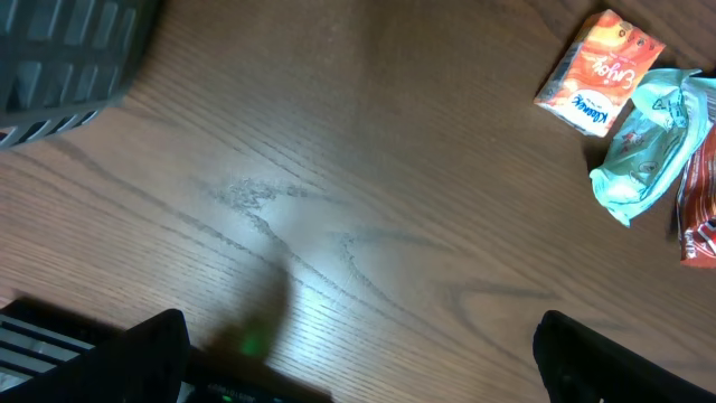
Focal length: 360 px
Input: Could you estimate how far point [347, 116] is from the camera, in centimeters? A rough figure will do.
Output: 29 centimeters.
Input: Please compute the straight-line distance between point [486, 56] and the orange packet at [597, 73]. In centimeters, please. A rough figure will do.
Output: 8 centimeters.
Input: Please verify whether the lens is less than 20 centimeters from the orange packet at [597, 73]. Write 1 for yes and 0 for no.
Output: 0
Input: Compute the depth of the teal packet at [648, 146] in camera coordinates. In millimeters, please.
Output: 275 millimeters.
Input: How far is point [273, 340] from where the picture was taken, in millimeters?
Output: 344 millimeters.
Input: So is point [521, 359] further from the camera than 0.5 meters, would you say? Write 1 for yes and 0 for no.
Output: 0
